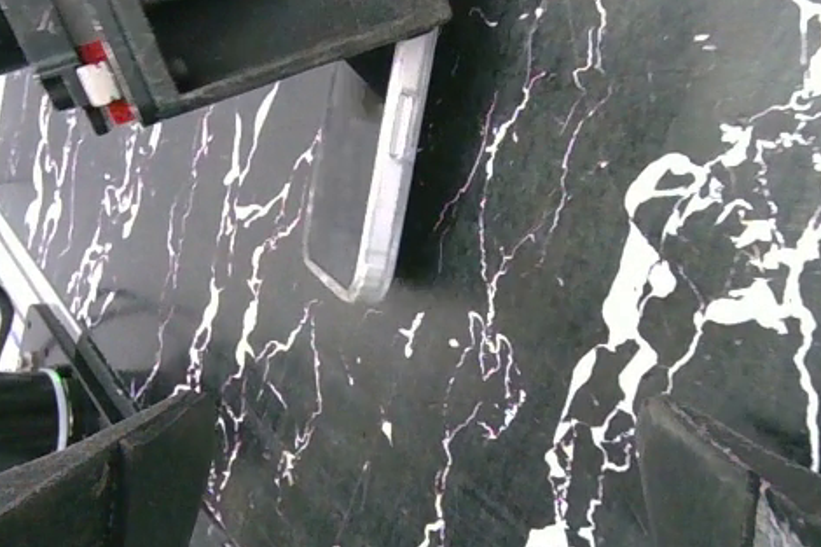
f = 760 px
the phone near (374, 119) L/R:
left
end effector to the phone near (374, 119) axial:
10.2 centimeters
